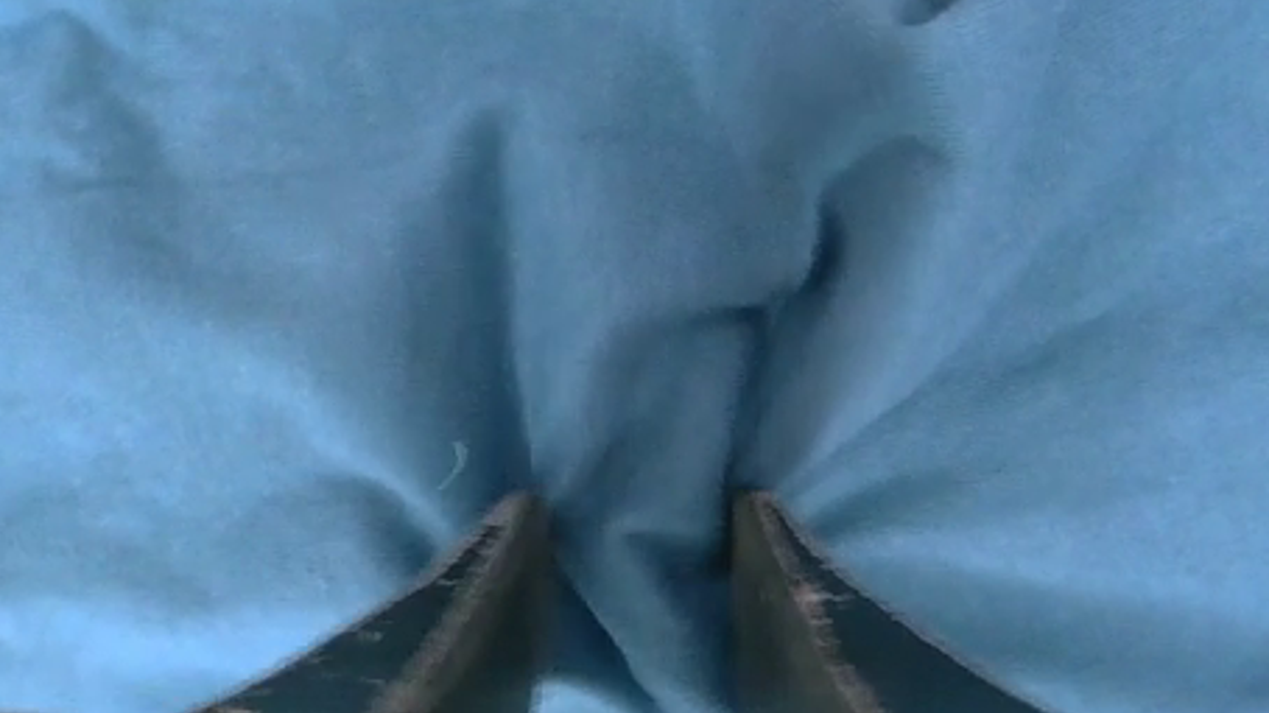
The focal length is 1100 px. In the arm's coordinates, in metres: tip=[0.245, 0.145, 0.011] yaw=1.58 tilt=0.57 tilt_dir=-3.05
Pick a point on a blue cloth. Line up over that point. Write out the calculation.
Blue cloth: at (258, 202)
Where the gripper would land: (637, 512)
Error right in the image ≈ -0.048 m
Error up in the image ≈ 0.041 m
Image right, in the arm's axes = (cos(yaw), sin(yaw)) = (cos(1.58), sin(1.58)) = (-0.009, 1.000)
Image up, in the arm's axes = (-sin(yaw), cos(yaw)) = (-1.000, -0.009)
Move = error right × image right + error up × image up = -0.048 × (-0.009, 1.000) + 0.041 × (-1.000, -0.009) = (-0.041, -0.048) m
Goal = tip + move = (0.245, 0.145) + (-0.041, -0.048) = (0.204, 0.097) m
Distance to move = √((-0.041)² + (-0.048)²) = 0.063 m
Lined up before the move (within 0.02 m)? 0.063 ≥ 0.02, so no
